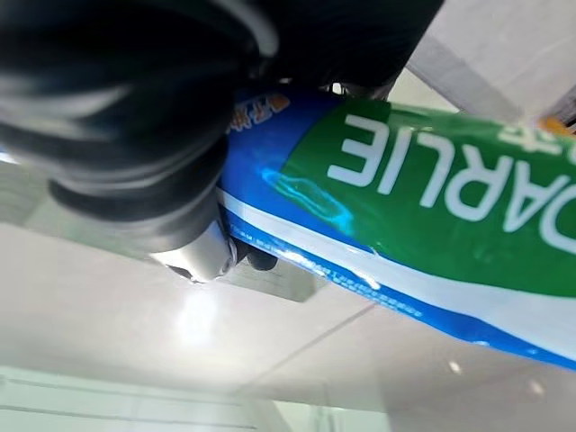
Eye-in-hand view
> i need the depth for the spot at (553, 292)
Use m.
0.066m
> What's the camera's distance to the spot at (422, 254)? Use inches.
2.9in
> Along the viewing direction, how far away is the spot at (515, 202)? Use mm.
68mm
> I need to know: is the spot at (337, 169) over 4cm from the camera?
yes
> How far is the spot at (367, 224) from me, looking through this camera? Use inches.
3.1in
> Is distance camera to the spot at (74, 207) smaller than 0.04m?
no
